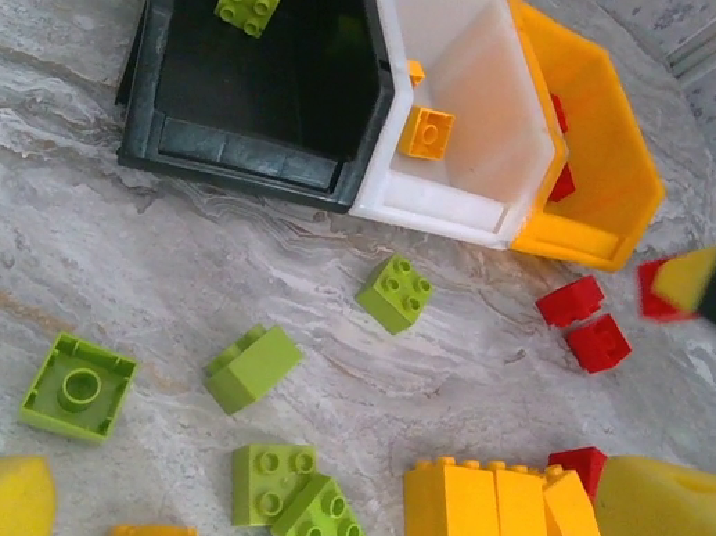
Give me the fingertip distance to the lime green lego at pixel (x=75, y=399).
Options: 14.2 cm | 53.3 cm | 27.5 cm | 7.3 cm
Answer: 14.2 cm
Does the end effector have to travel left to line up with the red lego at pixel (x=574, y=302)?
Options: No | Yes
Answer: No
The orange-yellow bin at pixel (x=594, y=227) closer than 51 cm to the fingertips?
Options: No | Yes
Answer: Yes
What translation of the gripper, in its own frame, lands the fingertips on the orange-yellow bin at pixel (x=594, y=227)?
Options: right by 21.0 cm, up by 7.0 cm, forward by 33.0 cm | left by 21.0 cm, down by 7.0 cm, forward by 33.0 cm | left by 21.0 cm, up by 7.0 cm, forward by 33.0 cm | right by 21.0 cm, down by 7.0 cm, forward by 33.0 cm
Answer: right by 21.0 cm, down by 7.0 cm, forward by 33.0 cm
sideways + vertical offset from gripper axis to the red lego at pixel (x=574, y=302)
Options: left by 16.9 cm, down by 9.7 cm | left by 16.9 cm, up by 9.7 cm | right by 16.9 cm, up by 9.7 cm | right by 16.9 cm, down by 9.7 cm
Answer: right by 16.9 cm, down by 9.7 cm
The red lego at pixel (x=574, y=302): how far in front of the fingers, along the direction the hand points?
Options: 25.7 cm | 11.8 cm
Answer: 25.7 cm
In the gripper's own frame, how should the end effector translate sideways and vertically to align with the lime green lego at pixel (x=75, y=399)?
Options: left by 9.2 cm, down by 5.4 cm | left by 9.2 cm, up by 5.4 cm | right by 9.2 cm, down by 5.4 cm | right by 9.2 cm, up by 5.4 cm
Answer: left by 9.2 cm, down by 5.4 cm
